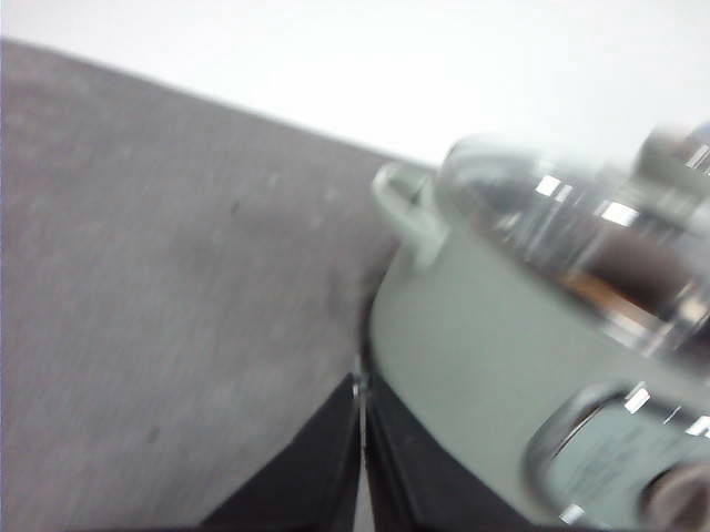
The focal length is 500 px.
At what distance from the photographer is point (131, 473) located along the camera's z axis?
23.2 cm

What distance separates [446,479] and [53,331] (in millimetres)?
278

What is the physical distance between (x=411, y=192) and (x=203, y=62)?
0.477 m

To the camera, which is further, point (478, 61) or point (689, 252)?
point (478, 61)

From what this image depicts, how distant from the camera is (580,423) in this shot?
215mm

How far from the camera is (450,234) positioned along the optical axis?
10.19 inches

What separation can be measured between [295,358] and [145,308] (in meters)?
0.100

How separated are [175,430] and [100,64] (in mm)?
583

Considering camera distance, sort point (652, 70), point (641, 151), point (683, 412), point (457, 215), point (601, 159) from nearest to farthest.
1. point (683, 412)
2. point (457, 215)
3. point (641, 151)
4. point (652, 70)
5. point (601, 159)

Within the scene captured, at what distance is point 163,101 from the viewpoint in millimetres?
633

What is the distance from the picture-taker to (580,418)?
0.215m

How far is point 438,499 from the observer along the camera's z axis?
76 millimetres

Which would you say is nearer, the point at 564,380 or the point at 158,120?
the point at 564,380

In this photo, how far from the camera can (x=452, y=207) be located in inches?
10.40

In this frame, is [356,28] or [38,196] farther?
[356,28]

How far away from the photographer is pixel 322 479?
0.082m

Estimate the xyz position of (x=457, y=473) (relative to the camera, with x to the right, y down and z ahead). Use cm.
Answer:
(1.4, 3.4, 8.3)

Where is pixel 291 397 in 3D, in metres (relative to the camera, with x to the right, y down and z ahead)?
(-0.047, 0.079, 0.302)

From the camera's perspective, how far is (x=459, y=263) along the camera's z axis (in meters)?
0.253

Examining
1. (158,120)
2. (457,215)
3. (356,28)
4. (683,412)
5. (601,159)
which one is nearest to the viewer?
(683,412)

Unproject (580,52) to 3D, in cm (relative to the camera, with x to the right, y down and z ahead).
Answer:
(29.1, -29.3, 69.7)

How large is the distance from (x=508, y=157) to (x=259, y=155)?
325 millimetres

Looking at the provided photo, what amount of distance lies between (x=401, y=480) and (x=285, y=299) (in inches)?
12.02
